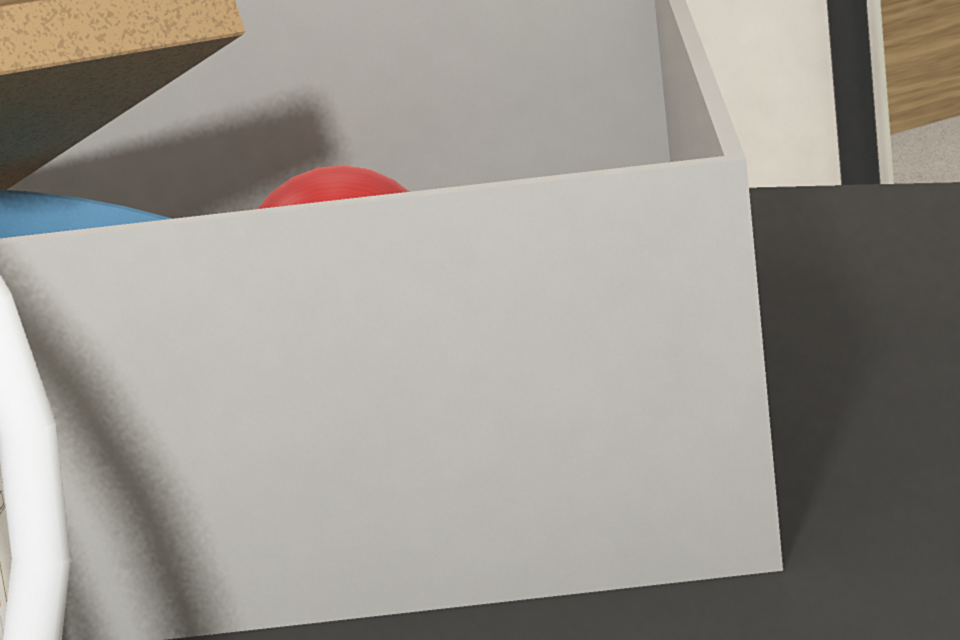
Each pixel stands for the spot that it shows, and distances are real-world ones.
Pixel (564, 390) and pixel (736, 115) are 1370 millimetres apart.
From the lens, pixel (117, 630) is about 875 millimetres away.
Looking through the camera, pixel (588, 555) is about 870 millimetres away.
